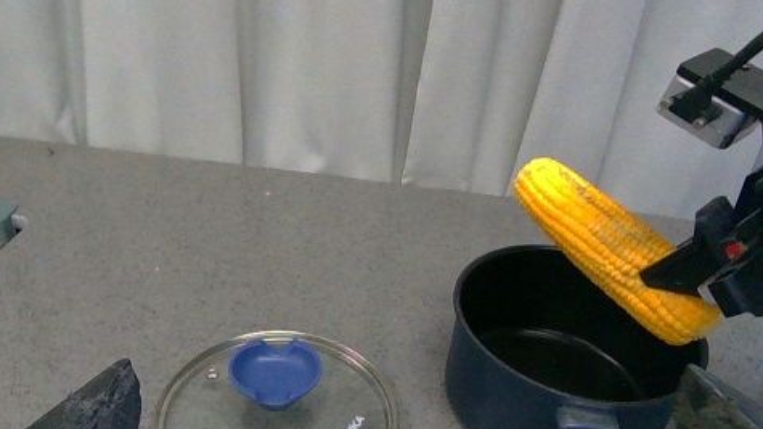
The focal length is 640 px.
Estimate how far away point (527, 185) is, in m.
0.41
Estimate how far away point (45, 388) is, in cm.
46.4
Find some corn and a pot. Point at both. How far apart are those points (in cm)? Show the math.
Corn: at (598, 233), depth ≈ 38.6 cm
Pot: at (563, 402), depth ≈ 37.7 cm
Offset in the image plane ≈ 10.3 cm
Depth offset = 38.6 − 37.7 = 0.9 cm
Total distance = √(offset in the image plane² + depth offset²) = √(10.3² + 0.9²) = 10.3 cm
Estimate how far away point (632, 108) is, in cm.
68.6
